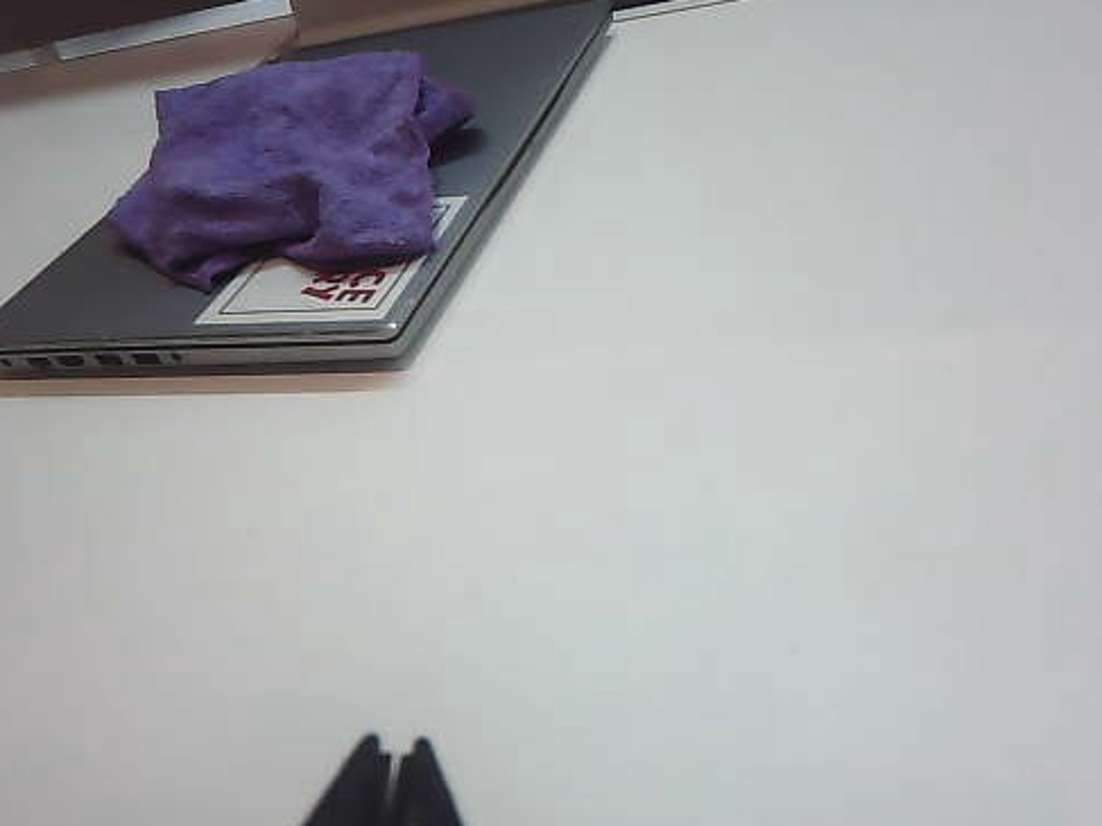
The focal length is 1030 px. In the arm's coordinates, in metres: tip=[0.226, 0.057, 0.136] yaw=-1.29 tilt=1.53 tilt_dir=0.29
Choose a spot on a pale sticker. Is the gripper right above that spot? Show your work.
Pale sticker: at (272, 290)
Spot straight below the gripper: below the image
Gap right in the image ≈ -0.118 m
Gap up in the image ≈ 0.312 m
Image right, in the arm's axes = (cos(yaw), sin(yaw)) = (cos(-1.29), sin(-1.29)) = (0.277, -0.961)
Image up, in the arm's axes = (-sin(yaw), cos(yaw)) = (0.961, 0.277)
Move = gap right × image right + gap up × image up = -0.118 × (0.277, -0.961) + 0.312 × (0.961, 0.277) = (0.267, 0.200) m
Target = tip + move = (0.226, 0.057) + (0.267, 0.200) = (0.493, 0.257) m
Distance to move = √(0.267² + 0.200²) = 0.334 m
Lined up (within 0.02 m)? 0.334 ≥ 0.02, so no
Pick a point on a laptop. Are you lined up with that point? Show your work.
Laptop: at (98, 313)
Spot straight below the gripper: below the image
Gap right in the image ≈ -0.206 m
Gap up in the image ≈ 0.333 m
Image right, in the arm's axes = (cos(yaw), sin(yaw)) = (cos(-1.29), sin(-1.29)) = (0.277, -0.961)
Image up, in the arm's axes = (-sin(yaw), cos(yaw)) = (0.961, 0.277)
Move = gap right × image right + gap up × image up = -0.206 × (0.277, -0.961) + 0.333 × (0.961, 0.277) = (0.263, 0.290) m
Target = tip + move = (0.226, 0.057) + (0.263, 0.290) = (0.489, 0.347) m
Distance to move = √(0.263² + 0.290²) = 0.391 m
Lined up (within 0.02 m)? 0.391 ≥ 0.02, so no
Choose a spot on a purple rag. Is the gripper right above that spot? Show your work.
Purple rag: at (288, 157)
Spot straight below the gripper: below the image
Gap right in the image ≈ -0.115 m
Gap up in the image ≈ 0.387 m
Image right, in the arm's axes = (cos(yaw), sin(yaw)) = (cos(-1.29), sin(-1.29)) = (0.277, -0.961)
Image up, in the arm's axes = (-sin(yaw), cos(yaw)) = (0.961, 0.277)
Move = gap right × image right + gap up × image up = -0.115 × (0.277, -0.961) + 0.387 × (0.961, 0.277) = (0.340, 0.218) m
Target = tip + move = (0.226, 0.057) + (0.340, 0.218) = (0.566, 0.275) m
Distance to move = √(0.340² + 0.218²) = 0.404 m
Lined up (within 0.02 m)? 0.404 ≥ 0.02, so no
